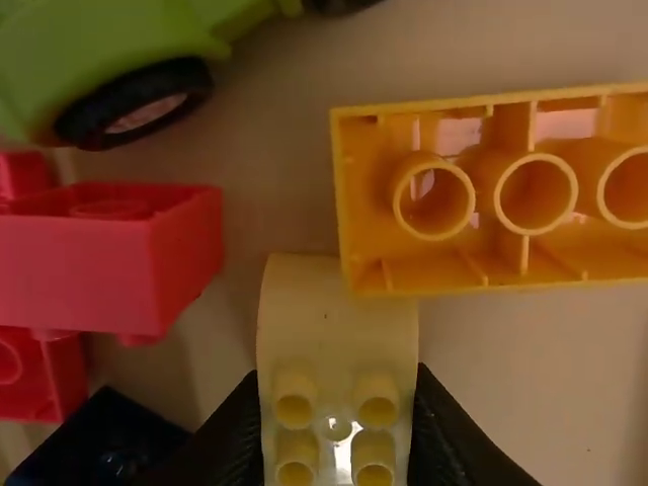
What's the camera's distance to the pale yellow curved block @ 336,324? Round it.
around 8 centimeters
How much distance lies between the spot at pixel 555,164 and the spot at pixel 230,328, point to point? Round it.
around 8 centimeters
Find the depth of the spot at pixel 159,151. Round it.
around 9 centimeters
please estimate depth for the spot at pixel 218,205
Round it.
around 9 centimeters
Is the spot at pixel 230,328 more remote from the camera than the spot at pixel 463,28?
yes
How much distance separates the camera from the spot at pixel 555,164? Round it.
around 6 centimeters
